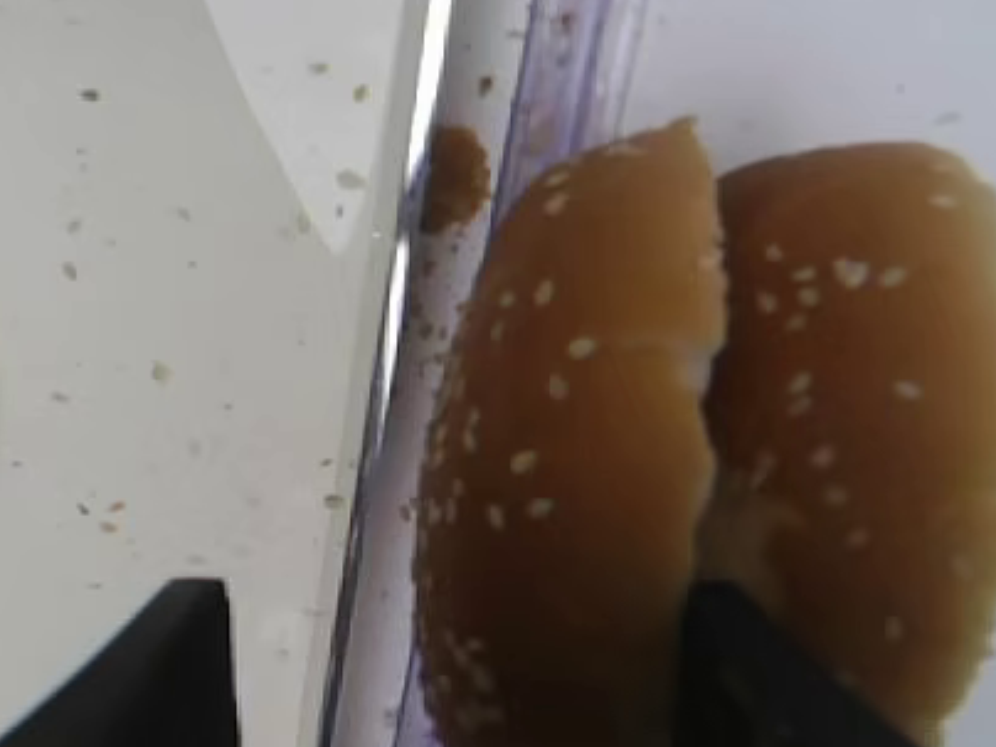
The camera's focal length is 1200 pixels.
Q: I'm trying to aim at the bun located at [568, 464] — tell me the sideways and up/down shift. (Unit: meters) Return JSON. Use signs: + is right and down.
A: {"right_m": 0.011, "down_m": -0.020}
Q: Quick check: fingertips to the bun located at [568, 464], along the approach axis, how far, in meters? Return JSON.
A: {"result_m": 0.006}
